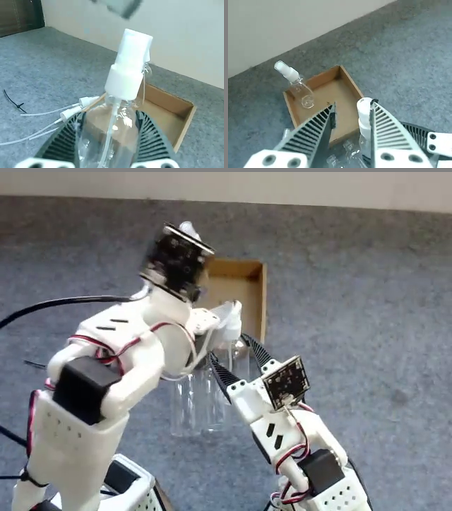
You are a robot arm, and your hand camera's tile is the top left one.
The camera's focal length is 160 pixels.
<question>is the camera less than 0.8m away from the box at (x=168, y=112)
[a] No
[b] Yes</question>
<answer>[b] Yes</answer>
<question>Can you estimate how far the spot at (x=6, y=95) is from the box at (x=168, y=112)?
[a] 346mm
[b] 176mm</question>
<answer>[a] 346mm</answer>
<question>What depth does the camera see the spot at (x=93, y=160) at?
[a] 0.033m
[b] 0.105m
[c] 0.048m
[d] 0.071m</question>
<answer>[b] 0.105m</answer>
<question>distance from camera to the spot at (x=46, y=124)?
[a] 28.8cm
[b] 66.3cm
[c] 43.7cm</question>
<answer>[a] 28.8cm</answer>
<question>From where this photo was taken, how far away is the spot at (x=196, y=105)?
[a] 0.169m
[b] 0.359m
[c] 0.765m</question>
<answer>[b] 0.359m</answer>
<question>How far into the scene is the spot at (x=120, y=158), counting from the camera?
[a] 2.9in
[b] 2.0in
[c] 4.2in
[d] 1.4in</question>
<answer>[c] 4.2in</answer>
